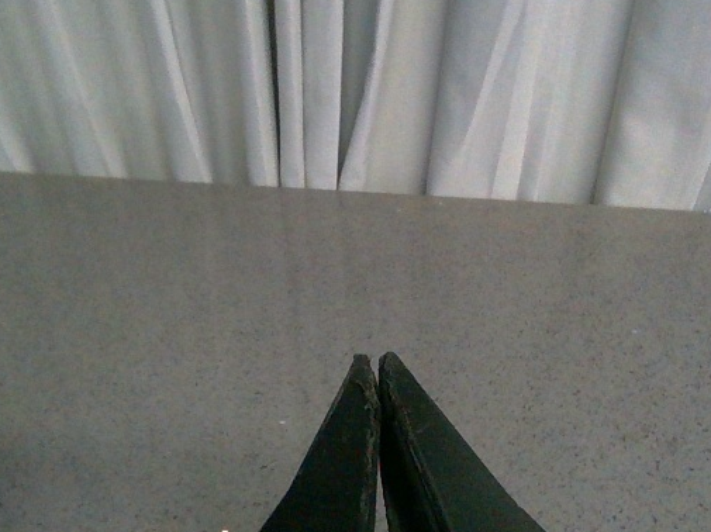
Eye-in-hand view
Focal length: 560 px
Input: Quick one: depth of the spot at pixel x=130, y=518? [inches] Round it. Digits only.
Output: 13
Input: Quick one: depth of the spot at pixel x=314, y=251? [inches] Round it. Digits only.
Output: 23
Input: Quick one: depth of the spot at pixel x=421, y=520? [inches] Round it. Digits only.
Output: 3
Input: Quick one: depth of the spot at pixel x=255, y=377? [inches] Round it. Digits only.
Output: 17
Input: Quick one: depth of the spot at pixel x=159, y=279? [inches] Round it. Digits only.
Output: 21
Input: Quick one: depth of the spot at pixel x=403, y=353? [inches] Round it. Digits only.
Output: 18
Input: What's the depth to the spot at pixel x=399, y=342? [inches] Round it. Digits only.
Output: 18
